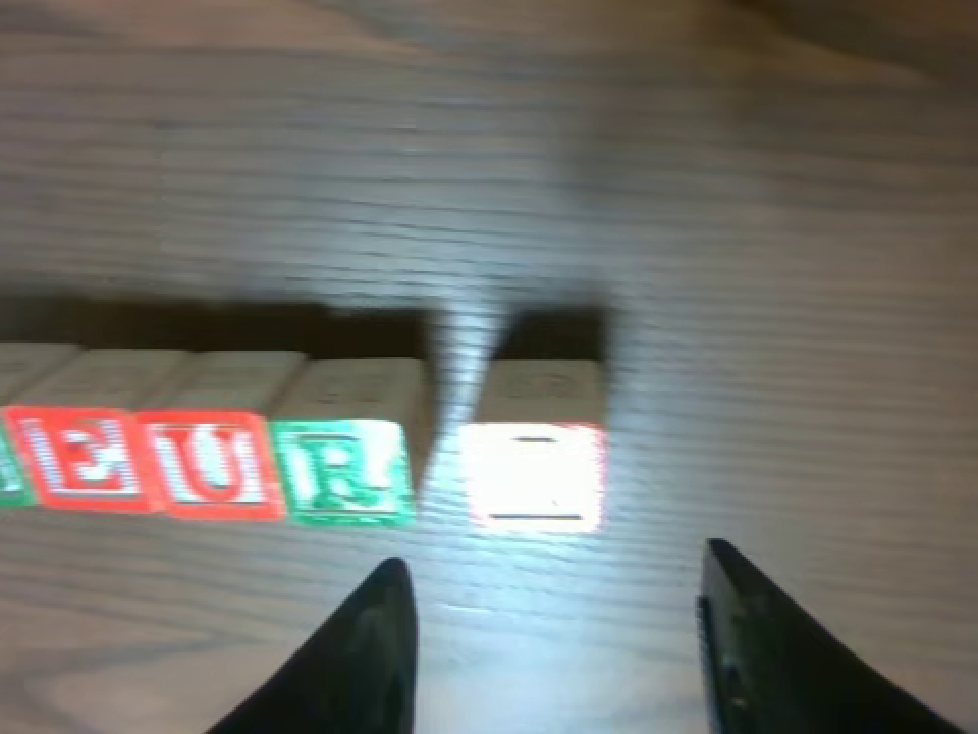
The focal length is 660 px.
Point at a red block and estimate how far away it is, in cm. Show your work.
Location: (208, 445)
Edges: (153, 465), (274, 465)
Apparent size = 274 - 153 = 121 px
Physical size ≈ 2.8 cm
Distance from the camera = focal length · physical size / apparent size = 660 · 2.8 / 121 = 15.3 cm
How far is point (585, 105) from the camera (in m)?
0.139
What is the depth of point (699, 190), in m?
0.145
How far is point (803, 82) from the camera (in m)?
0.134
